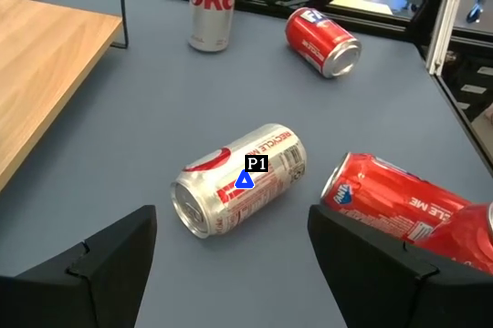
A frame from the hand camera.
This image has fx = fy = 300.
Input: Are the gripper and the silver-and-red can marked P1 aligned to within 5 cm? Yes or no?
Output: yes
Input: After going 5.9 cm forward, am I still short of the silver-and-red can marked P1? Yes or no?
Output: yes
